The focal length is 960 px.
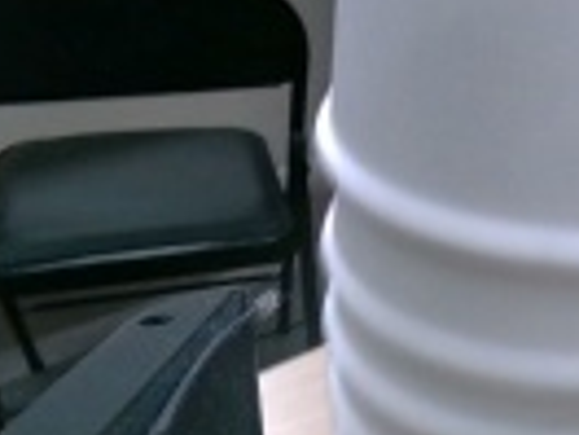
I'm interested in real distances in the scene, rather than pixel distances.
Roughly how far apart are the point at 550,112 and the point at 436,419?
5.4cm

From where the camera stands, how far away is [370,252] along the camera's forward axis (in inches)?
5.87

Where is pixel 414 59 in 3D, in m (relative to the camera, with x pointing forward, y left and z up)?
(0.133, -0.018, 0.022)

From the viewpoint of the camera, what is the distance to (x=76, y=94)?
1.199 m

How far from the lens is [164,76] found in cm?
119.0

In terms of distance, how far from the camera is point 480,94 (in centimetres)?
12.7

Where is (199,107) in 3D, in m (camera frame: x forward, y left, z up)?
(1.738, 0.141, 0.186)

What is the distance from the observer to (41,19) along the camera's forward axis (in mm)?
1112

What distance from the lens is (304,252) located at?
1.416m

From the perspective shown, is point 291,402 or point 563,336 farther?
point 291,402

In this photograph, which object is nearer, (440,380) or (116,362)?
(116,362)

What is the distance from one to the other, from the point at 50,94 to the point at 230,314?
113.7cm

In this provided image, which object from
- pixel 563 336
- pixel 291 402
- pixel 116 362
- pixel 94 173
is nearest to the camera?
pixel 116 362

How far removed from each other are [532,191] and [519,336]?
0.074 feet

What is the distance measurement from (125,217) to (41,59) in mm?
247

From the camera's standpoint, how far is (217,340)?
93mm

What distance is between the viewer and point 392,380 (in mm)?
153

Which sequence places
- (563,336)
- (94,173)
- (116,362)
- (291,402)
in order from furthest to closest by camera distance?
(94,173), (291,402), (563,336), (116,362)

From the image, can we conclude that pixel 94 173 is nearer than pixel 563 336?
No

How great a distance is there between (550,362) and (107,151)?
1402 millimetres

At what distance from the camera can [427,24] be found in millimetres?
129

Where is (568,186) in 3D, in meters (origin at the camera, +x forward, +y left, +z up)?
(0.125, -0.037, 0.004)

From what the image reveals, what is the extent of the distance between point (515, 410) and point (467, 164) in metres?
0.039
